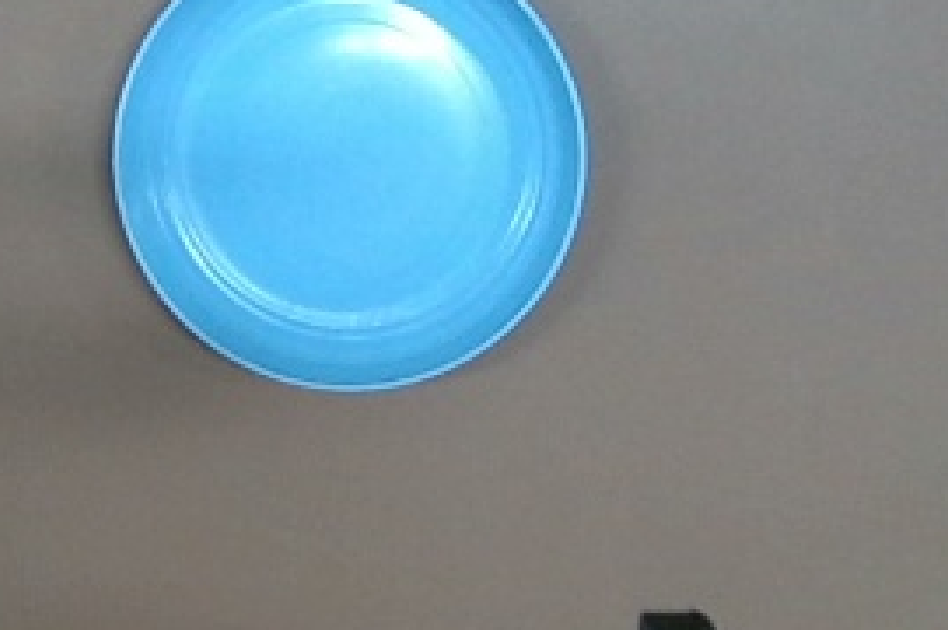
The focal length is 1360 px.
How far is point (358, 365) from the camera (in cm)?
58.1
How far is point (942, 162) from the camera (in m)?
0.583
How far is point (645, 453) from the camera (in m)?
0.601
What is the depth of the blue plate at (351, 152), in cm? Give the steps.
Physical span ≈ 19.7 cm
Opposite edges: (117, 157), (585, 157)
Apparent span = 585 − 117 = 468 px
Distance = focal length × physical span / apparent span = 1360 × 19.7 / 468 = 57.2 cm
